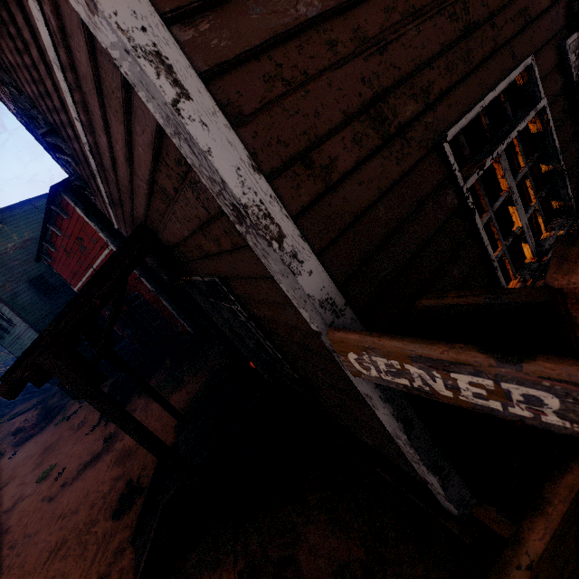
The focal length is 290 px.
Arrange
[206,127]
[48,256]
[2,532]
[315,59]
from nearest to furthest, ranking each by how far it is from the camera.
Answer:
[206,127], [315,59], [2,532], [48,256]

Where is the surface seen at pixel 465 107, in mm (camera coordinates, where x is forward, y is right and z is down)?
(1937, 1177, -1219)

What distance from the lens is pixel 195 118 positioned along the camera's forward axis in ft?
3.67

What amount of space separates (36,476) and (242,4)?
16.1 metres

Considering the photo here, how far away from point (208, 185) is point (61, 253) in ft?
47.9

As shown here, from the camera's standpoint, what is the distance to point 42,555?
22.3ft

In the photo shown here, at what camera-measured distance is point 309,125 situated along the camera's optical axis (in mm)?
1377

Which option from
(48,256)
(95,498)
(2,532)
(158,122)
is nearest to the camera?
(158,122)

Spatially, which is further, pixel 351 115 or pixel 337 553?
pixel 337 553

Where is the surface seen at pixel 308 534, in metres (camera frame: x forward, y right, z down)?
(3.72, 0.25, 3.14)

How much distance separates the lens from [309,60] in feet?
4.55

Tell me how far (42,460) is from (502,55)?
17983mm

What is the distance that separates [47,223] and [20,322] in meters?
10.2

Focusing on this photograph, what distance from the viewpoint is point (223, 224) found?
160 centimetres

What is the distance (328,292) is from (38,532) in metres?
11.4

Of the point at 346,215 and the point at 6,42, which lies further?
the point at 6,42

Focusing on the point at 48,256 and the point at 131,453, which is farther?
the point at 48,256

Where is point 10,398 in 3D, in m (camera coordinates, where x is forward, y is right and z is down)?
(3.16, -3.05, 1.19)

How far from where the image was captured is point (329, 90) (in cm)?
142

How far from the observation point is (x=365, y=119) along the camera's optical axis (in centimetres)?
155

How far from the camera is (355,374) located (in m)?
1.21

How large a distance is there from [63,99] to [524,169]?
3.83m

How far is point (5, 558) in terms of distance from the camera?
7.66m
